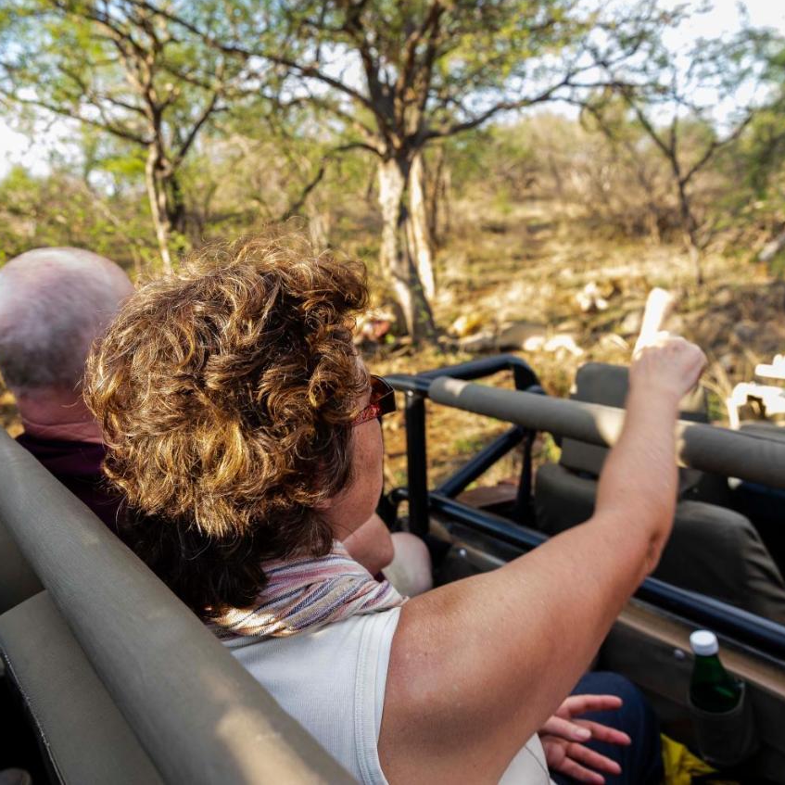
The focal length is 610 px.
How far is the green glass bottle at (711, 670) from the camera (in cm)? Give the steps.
Edges: (711, 631), (712, 713)
True size: about 16.9 cm
Size in pixels = sqrt((712 - 711)^2 + (713 - 631)^2) = 82 px
Distance from the camera = focal length * true size / size in pixels = 610 * 16.9 / 82 = 125.7 cm
